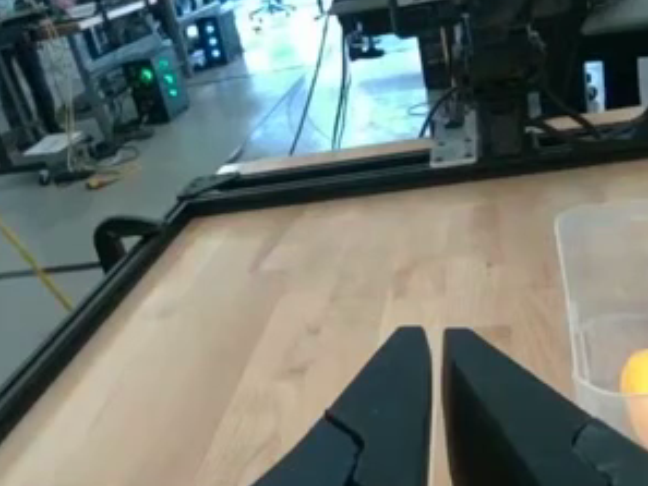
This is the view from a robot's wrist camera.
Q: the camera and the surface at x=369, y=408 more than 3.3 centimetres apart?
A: yep
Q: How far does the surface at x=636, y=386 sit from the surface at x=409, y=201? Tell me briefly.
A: Estimated: 39.6 centimetres.
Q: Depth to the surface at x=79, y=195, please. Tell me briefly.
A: Its depth is about 393.4 centimetres.
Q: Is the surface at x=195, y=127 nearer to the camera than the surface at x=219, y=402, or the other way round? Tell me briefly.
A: The surface at x=219, y=402 is nearer the lens.
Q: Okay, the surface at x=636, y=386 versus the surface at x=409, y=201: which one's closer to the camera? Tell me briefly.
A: The surface at x=636, y=386, I think.
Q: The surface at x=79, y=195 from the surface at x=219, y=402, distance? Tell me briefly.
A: Approximately 369.3 centimetres.
